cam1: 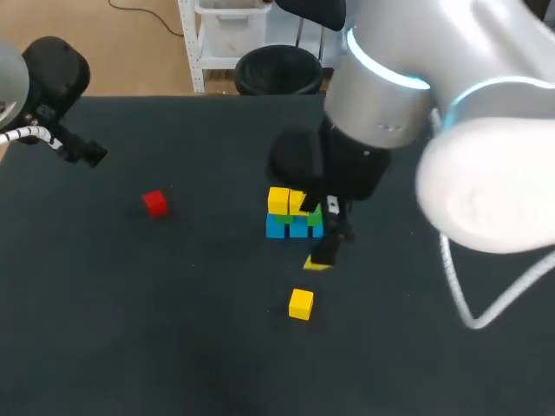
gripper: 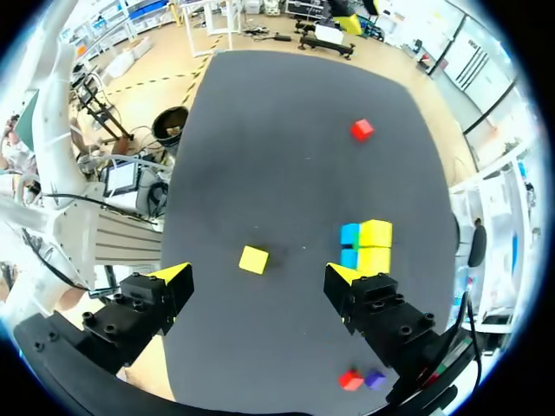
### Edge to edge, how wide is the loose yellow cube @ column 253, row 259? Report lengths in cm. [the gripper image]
The real width of the loose yellow cube @ column 253, row 259 is roughly 3.3 centimetres.

